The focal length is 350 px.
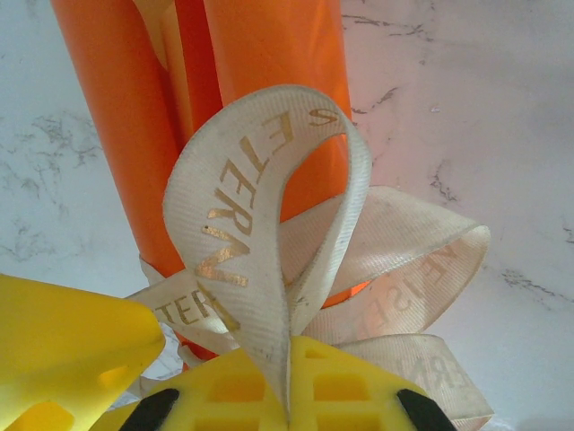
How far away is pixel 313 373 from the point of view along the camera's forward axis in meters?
0.071

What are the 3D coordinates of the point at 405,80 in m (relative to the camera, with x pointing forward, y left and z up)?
(0.164, -0.056, 0.064)

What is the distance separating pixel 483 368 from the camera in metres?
0.162

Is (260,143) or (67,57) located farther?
(67,57)

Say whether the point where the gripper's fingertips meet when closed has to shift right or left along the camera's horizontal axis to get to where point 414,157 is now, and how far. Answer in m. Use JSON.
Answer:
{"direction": "right", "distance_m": 0.060}

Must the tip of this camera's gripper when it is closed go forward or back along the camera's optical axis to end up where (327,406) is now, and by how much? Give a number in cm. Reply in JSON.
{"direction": "back", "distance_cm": 3.4}

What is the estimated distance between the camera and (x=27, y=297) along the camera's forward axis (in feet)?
0.226

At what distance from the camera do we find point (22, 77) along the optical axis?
0.285 metres

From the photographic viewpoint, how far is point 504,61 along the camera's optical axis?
0.482 ft

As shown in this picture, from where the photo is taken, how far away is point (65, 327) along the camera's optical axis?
6.7 cm

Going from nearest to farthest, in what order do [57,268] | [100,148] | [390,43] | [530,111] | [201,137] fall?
[201,137]
[530,111]
[390,43]
[100,148]
[57,268]

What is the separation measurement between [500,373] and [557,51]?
138 mm

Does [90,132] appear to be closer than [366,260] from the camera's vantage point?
No

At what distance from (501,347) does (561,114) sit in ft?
0.336

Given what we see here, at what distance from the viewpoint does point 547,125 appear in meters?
0.143

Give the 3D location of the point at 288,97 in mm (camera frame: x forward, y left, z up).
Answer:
(84, 0, 29)

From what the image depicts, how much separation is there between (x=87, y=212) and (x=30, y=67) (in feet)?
0.420

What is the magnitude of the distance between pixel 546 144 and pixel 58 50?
31.8 centimetres

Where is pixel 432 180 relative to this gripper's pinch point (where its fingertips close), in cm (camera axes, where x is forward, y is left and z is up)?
(7.0, -6.7, 5.4)

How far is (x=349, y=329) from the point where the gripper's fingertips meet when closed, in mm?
46

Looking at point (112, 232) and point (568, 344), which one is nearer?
point (568, 344)

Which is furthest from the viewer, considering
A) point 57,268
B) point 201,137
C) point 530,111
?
point 57,268

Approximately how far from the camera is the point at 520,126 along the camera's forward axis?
147 millimetres

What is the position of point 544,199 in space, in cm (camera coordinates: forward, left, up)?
(14.6, -10.8, 0.8)

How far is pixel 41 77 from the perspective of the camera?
0.275 m

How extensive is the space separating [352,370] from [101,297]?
0.057 m

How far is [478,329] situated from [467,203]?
0.058m
